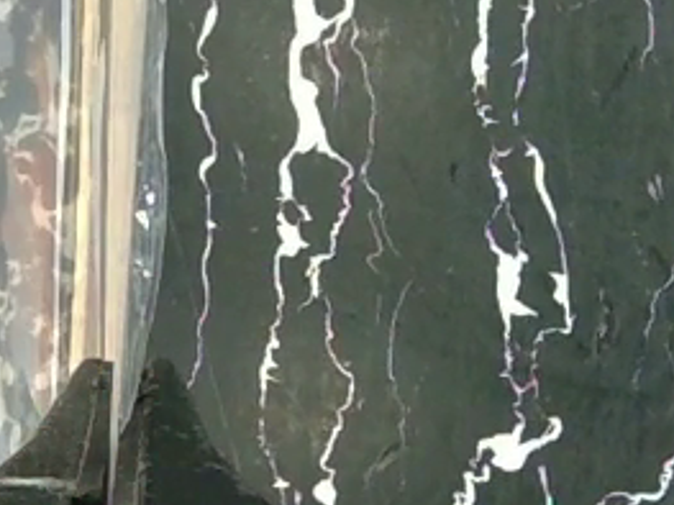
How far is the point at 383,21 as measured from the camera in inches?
11.21

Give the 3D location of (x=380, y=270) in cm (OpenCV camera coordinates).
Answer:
(1.0, 0.5, 28.9)

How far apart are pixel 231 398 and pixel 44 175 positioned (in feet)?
0.333

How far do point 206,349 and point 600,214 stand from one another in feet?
0.407

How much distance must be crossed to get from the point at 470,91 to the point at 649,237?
0.179 feet

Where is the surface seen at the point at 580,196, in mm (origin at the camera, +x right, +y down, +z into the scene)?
(53, -13, 258)

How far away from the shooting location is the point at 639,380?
0.828 feet

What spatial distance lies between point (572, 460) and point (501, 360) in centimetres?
2.8

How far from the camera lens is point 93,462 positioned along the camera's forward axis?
0.332ft

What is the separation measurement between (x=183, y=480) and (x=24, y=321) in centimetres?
28.1

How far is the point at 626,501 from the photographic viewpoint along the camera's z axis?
256 mm

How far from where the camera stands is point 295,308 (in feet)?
1.000

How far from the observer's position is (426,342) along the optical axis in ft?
0.927

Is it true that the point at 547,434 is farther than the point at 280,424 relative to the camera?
No

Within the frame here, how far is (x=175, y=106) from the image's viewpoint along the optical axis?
327 mm

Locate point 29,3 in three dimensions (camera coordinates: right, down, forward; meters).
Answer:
(-0.102, -0.082, 0.357)

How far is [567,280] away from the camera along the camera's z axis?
261 millimetres

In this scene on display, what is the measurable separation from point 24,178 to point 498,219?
0.560ft

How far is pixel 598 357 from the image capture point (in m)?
0.258

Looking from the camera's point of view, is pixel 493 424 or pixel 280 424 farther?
pixel 280 424
